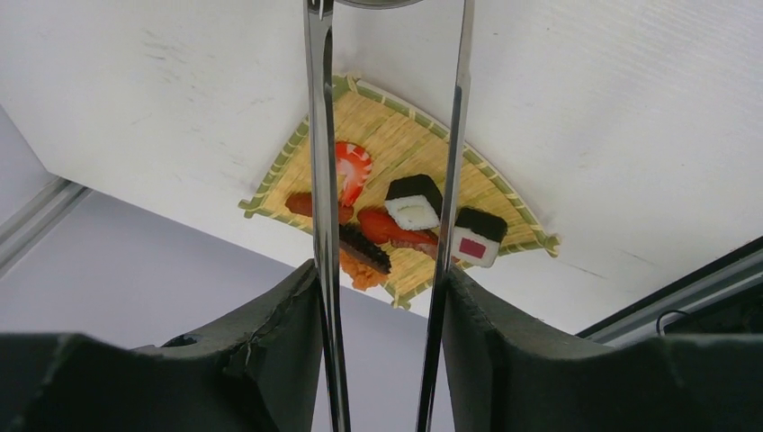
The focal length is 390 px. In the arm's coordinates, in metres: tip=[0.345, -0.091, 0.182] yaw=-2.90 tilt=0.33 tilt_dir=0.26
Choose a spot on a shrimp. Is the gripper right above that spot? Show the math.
Shrimp: at (352, 166)
Where the gripper would land: (465, 68)
Offset right in the image ~ -0.076 m
Offset up in the image ~ -0.090 m
Image right, in the arm's axes = (cos(yaw), sin(yaw)) = (cos(-2.90), sin(-2.90)) = (-0.971, -0.239)
Image up, in the arm's axes = (-sin(yaw), cos(yaw)) = (0.239, -0.971)
Move = offset right * image right + offset up * image up = -0.076 * (-0.971, -0.239) + (-0.090) * (0.239, -0.971) = (0.052, 0.106) m
Goal = tip + move = (0.345, -0.091) + (0.052, 0.106) = (0.397, 0.015) m
Length of the move = sqrt(0.052**2 + 0.106**2) = 0.118 m
Lined up (within 0.02 m)? 0.118 >= 0.02, so no
